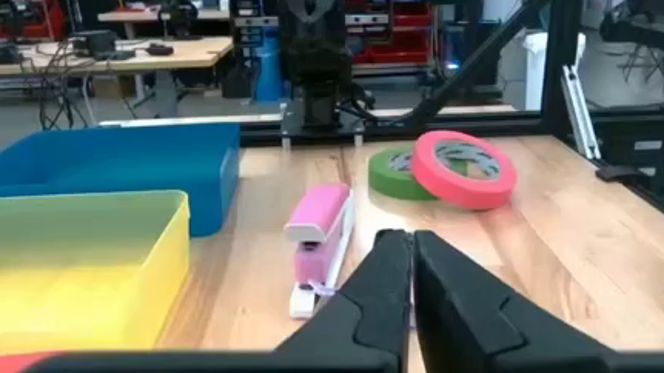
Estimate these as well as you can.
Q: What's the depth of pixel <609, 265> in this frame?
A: 16.5 inches
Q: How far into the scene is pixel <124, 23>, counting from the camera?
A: 143.6 inches
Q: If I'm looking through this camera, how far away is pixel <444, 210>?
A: 21.1 inches
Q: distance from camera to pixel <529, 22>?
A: 27.1 inches
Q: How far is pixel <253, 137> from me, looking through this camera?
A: 29.8 inches
